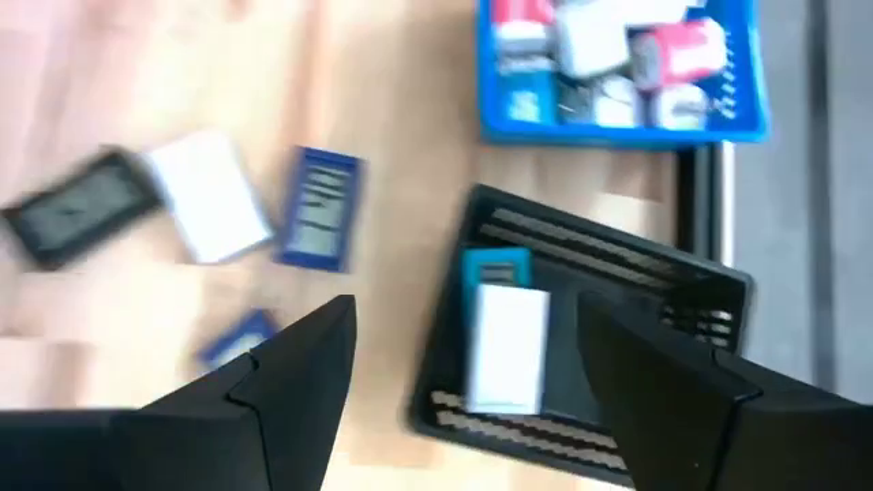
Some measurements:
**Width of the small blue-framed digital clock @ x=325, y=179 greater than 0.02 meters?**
Yep.

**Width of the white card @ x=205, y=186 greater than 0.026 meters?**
Yep.

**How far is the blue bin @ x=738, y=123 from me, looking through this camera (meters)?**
0.235 meters.

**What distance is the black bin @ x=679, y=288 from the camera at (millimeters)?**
252 millimeters.

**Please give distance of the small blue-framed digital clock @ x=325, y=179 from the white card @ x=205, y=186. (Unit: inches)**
2.3 inches.

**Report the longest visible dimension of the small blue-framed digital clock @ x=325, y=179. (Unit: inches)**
2.4 inches.

